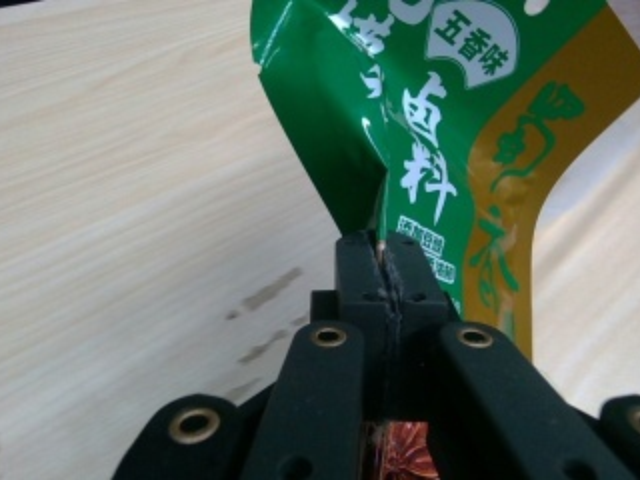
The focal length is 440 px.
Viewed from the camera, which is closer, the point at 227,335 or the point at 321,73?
the point at 321,73

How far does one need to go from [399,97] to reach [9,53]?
31.7 centimetres

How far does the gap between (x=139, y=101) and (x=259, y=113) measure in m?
0.08

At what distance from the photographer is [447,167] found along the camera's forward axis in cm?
14.9

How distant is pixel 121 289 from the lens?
0.23 m

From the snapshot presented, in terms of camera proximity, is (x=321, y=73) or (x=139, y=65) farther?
(x=139, y=65)

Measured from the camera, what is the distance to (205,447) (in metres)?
0.05

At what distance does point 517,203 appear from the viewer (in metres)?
0.16

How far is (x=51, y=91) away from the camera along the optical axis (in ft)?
0.99

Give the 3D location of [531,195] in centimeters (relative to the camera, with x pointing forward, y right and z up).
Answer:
(16.3, 8.1, 1.7)

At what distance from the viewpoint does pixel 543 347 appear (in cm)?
25.2

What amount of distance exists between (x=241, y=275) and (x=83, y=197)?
0.10 metres

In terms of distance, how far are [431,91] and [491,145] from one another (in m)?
0.03

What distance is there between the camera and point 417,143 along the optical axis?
13.7cm

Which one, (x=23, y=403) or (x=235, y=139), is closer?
(x=23, y=403)

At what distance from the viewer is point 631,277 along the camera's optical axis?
29.3 cm

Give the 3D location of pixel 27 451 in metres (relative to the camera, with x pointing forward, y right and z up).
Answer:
(0.187, -0.124, -0.089)

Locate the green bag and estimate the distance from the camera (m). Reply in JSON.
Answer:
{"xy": [443, 121], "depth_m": 0.148}
